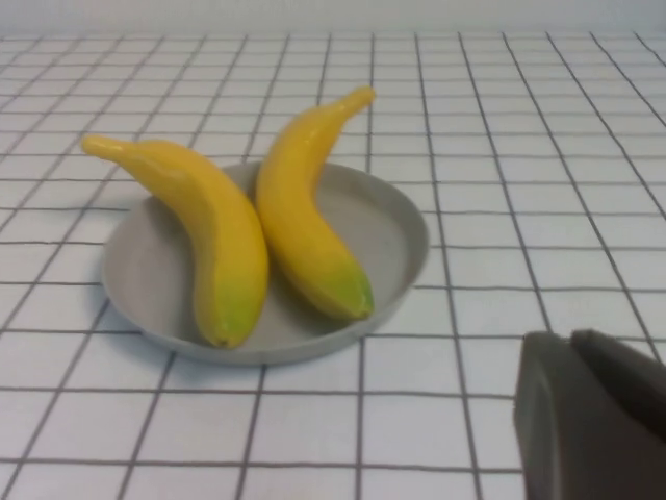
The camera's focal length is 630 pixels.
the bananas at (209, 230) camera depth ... 35.1 centimeters
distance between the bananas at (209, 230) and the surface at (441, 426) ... 16.2 centimeters
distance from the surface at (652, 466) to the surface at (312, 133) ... 36.9 centimeters
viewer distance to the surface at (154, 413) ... 30.3 centimeters
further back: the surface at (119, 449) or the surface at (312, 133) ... the surface at (312, 133)
